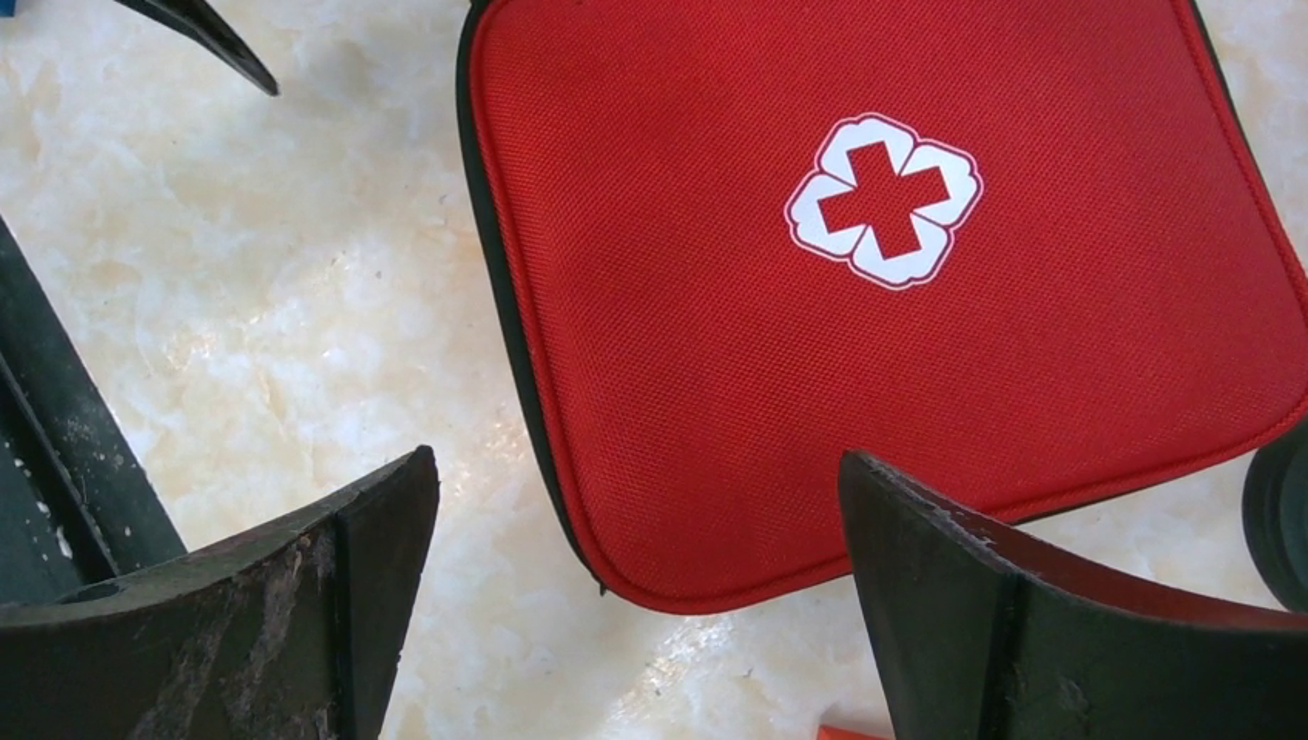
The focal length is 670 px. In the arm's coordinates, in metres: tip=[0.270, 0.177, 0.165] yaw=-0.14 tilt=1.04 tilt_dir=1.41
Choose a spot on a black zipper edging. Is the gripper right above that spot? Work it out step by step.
Black zipper edging: at (474, 165)
Going straight down, the gripper lands at: (631, 472)
Error right in the image ~ -0.054 m
Error up in the image ~ 0.101 m
Image right, in the arm's axes = (cos(yaw), sin(yaw)) = (cos(-0.14), sin(-0.14)) = (0.990, -0.140)
Image up, in the arm's axes = (-sin(yaw), cos(yaw)) = (0.140, 0.990)
Move = error right * image right + error up * image up = -0.054 * (0.990, -0.140) + 0.101 * (0.140, 0.990) = (-0.039, 0.108) m
Target = tip + move = (0.270, 0.177) + (-0.039, 0.108) = (0.231, 0.285) m
Distance to move = sqrt((-0.039)**2 + 0.108**2) = 0.115 m
Lined up (within 0.02 m)? 0.115 >= 0.02, so no
